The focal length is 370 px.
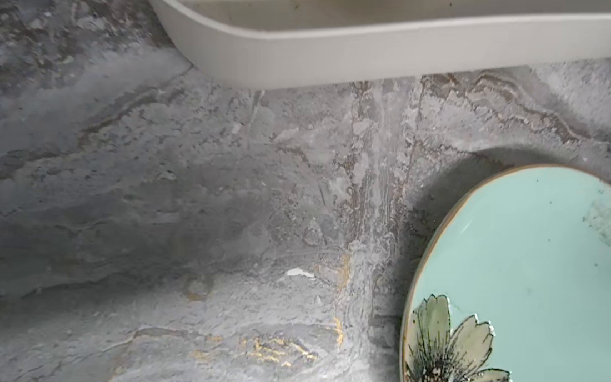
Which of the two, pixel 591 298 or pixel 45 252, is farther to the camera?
pixel 591 298

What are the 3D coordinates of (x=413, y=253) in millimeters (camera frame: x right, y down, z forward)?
(64, 34, 214)

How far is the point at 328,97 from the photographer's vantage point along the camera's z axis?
0.213 m

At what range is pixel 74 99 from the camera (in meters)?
0.191

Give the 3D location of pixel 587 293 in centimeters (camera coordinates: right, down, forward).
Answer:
(18.6, 6.3, 22.8)

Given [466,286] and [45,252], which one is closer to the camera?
[45,252]

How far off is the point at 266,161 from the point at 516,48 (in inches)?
5.56

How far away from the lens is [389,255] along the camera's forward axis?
21.1 cm

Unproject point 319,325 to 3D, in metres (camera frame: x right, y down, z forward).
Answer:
(0.008, 0.067, 0.200)

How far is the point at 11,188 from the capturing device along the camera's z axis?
18.3cm

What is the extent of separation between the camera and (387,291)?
0.685 ft

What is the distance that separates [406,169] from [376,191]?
0.023 metres

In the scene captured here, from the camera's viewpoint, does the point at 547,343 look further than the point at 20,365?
Yes

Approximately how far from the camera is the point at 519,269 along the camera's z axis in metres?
0.219

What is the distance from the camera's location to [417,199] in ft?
0.712

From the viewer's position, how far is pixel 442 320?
202mm

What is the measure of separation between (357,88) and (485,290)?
0.440ft

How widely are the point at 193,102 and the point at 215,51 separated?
6.1 centimetres

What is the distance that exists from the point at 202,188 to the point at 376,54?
0.105 m

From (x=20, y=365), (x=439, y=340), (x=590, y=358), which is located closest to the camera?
(x=20, y=365)

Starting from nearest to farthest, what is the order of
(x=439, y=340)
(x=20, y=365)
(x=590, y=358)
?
(x=20, y=365) → (x=439, y=340) → (x=590, y=358)

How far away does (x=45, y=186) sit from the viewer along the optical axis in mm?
185
